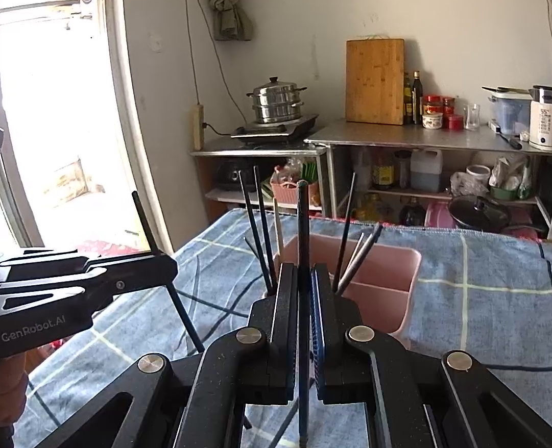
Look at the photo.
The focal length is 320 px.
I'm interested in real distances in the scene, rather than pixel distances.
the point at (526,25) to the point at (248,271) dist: 161.1cm
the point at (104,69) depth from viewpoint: 118.1cm
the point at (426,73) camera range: 128.3cm
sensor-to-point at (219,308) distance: 47.0cm
